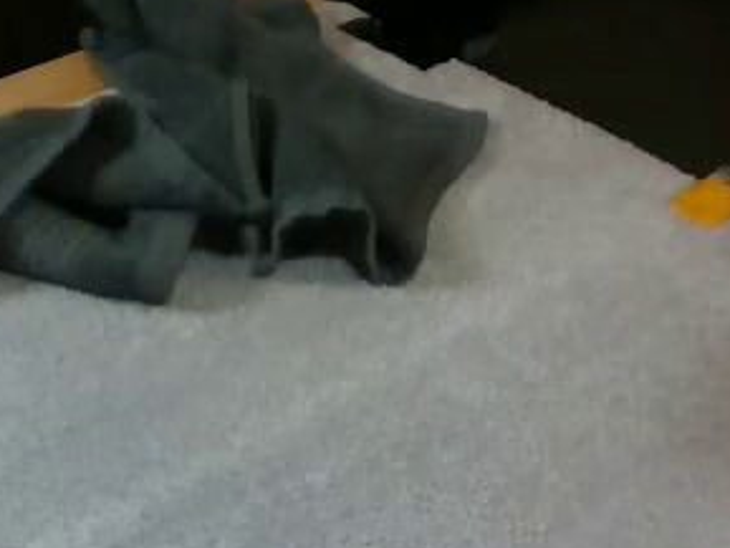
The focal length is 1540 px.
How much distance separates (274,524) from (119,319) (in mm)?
118

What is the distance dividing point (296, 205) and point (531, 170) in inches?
4.55

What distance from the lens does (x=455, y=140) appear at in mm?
723

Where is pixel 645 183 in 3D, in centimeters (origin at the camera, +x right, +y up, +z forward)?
(12.5, 4.0, 71.2)

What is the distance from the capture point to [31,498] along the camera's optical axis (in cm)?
52.2

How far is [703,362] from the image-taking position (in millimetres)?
620

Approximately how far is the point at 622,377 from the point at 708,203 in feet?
0.465

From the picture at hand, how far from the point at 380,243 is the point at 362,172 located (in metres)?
0.044

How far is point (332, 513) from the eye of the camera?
534mm

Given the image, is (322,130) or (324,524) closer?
(324,524)

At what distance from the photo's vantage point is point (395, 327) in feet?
2.016

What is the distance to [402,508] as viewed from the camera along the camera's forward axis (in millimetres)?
541

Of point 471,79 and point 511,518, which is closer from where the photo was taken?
point 511,518

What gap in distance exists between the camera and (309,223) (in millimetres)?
660

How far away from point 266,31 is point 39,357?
8.36 inches

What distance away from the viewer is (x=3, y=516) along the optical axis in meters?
0.514

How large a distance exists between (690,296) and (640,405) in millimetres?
74

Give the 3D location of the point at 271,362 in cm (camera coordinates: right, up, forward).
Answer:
(-3.6, -3.4, 59.0)

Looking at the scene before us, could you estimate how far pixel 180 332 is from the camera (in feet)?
1.956

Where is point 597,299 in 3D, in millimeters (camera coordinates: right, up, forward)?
(95, -11, 643)
